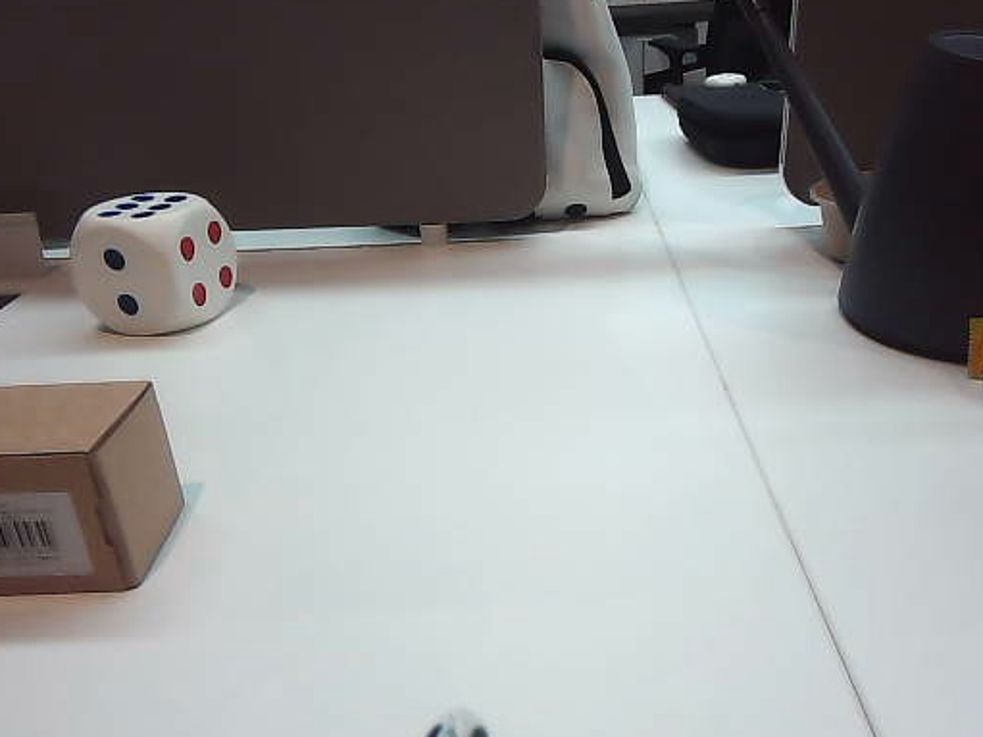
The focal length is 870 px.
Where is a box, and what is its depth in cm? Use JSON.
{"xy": [49, 491], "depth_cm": 34.4}
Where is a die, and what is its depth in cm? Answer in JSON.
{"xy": [154, 260], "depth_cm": 57.6}
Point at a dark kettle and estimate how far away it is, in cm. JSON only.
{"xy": [972, 222], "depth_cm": 49.2}
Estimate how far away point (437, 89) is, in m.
0.689
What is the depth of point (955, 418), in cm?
45.9
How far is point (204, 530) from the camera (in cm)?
40.0
